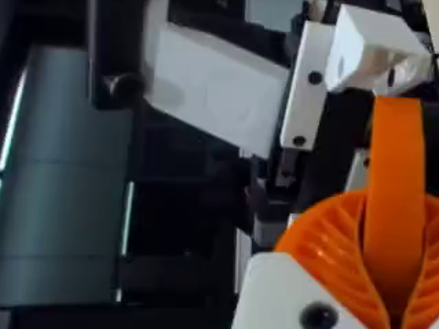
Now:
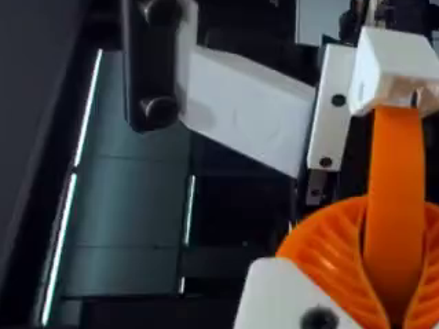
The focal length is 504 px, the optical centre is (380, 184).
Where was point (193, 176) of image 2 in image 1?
[131, 182]
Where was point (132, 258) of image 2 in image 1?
[64, 267]
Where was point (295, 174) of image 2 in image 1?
[265, 155]
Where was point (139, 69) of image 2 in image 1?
[103, 47]
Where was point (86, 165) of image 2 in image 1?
[12, 170]
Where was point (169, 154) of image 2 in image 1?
[105, 159]
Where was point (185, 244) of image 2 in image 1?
[122, 253]
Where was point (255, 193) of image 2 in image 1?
[199, 199]
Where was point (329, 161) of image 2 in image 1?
[302, 140]
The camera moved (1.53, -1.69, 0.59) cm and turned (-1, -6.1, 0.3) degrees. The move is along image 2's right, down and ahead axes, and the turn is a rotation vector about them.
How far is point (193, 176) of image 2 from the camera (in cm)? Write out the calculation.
Same point in image 1: (131, 182)
Lens distortion: small
Without the rotation = (131, 182) rotated by (1, 6.1, -0.3) degrees = (195, 175)
Shift in x = 195 - 193 = 2 px, too small to triangulate
Depth by eye ~ 310.5 cm
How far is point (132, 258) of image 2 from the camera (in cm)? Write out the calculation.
Same point in image 1: (64, 267)
Lens distortion: small
Without the rotation = (64, 267) rotated by (1, 6.1, -0.3) degrees = (135, 255)
Shift in x = 135 - 132 = 3 px, too small to triangulate
Depth by eye ~ 291.0 cm
